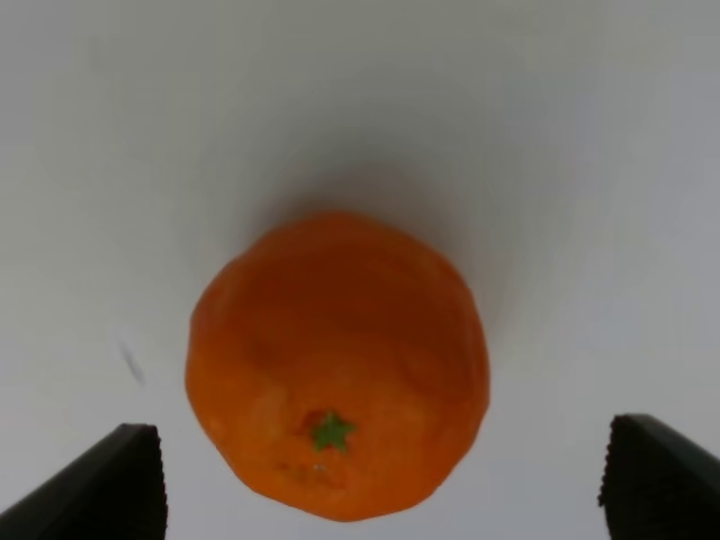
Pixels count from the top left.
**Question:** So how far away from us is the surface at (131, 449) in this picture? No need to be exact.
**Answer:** 106 mm

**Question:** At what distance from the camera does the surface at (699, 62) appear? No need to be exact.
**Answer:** 167 mm

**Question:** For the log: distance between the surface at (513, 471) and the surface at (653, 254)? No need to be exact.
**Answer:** 80 mm

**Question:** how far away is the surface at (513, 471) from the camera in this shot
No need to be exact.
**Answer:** 215 mm

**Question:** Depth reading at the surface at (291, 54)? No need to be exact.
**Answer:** 175 mm

